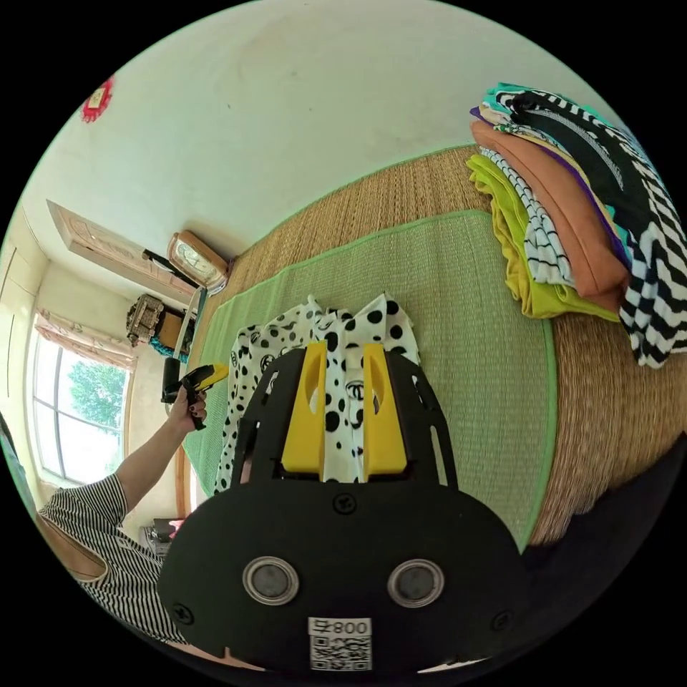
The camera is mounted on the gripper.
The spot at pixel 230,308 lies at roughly 28.8 inches from the camera.
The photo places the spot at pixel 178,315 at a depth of 78.8 inches.
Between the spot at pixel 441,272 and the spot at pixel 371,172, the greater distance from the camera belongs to the spot at pixel 371,172.
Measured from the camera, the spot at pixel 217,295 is 37.3 inches away.
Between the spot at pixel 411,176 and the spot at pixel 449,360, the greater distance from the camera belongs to the spot at pixel 411,176.
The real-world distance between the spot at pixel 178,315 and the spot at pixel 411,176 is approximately 110.1 inches.
